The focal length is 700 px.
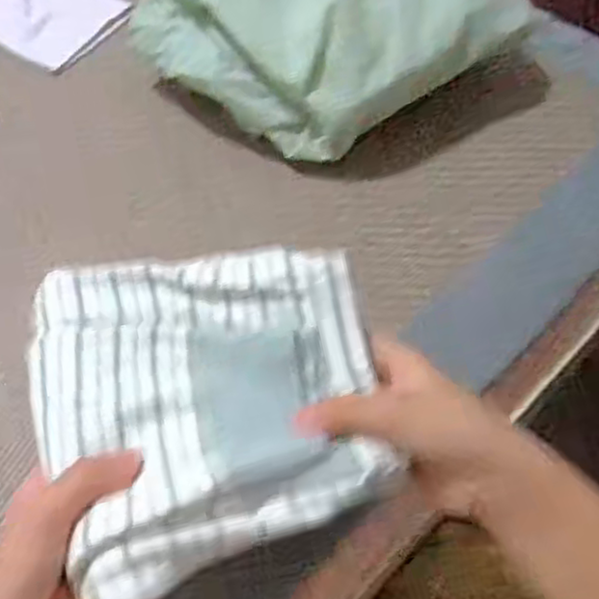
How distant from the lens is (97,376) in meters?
0.31

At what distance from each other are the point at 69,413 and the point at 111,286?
0.232 ft

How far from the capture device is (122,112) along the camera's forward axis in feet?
1.80

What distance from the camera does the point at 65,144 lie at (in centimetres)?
53.8

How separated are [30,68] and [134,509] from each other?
0.45 meters

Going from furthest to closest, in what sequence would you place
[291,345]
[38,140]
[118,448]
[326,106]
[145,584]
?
1. [38,140]
2. [326,106]
3. [291,345]
4. [118,448]
5. [145,584]

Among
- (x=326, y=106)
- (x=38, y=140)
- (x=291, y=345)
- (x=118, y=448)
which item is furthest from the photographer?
(x=38, y=140)

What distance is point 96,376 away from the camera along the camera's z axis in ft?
1.01

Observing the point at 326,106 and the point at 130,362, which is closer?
the point at 130,362

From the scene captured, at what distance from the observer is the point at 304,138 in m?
0.50

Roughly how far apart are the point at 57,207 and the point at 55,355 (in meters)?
0.23

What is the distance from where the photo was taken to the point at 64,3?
0.65 metres

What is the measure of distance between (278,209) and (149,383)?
0.726ft

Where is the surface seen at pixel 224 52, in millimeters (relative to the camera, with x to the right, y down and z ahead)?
(-55, -173, 491)

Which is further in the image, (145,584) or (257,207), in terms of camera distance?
(257,207)

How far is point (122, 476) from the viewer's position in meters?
0.28

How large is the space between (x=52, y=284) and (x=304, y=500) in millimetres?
160

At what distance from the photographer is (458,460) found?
0.30 meters

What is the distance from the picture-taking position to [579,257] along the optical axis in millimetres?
493

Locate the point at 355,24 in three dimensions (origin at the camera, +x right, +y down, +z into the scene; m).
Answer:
(0.034, -0.181, 0.472)

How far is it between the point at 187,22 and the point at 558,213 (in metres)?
0.29

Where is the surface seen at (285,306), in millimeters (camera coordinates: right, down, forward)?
(-8, 3, 336)

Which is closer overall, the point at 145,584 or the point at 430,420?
the point at 145,584
